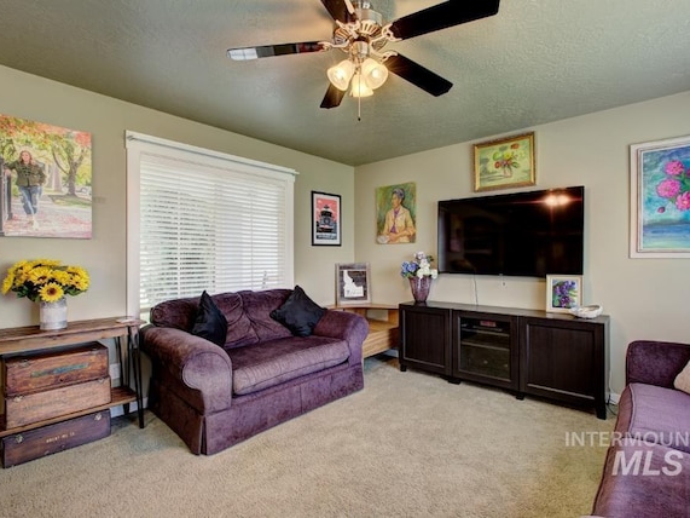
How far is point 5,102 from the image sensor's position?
2.43 m

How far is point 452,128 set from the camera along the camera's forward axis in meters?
3.47

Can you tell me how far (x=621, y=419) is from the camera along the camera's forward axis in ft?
5.70

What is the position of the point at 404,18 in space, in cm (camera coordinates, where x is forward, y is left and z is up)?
(153, -25, 102)

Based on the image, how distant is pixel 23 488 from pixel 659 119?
4.85m

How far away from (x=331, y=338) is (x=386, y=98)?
2.07 meters

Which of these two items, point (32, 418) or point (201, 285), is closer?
point (32, 418)

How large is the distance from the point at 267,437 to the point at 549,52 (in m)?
3.04

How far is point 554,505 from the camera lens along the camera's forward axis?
1.75 m

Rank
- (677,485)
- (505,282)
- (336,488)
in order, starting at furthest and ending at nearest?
(505,282), (336,488), (677,485)

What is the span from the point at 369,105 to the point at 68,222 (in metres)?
2.42

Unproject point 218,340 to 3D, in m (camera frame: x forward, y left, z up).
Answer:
(2.83, 0.99, -0.64)

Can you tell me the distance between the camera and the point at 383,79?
1915 millimetres

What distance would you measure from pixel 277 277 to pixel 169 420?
1781mm

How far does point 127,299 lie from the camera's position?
292 centimetres

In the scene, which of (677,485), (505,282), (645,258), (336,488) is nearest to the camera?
(677,485)

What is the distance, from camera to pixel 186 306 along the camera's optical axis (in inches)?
118

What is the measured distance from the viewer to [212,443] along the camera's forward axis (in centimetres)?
226

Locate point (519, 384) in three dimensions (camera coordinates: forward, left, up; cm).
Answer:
(308, -151, -108)

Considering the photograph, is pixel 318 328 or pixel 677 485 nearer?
pixel 677 485

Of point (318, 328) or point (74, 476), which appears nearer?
point (74, 476)

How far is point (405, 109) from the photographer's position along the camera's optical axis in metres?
3.01

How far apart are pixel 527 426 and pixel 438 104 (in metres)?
2.55
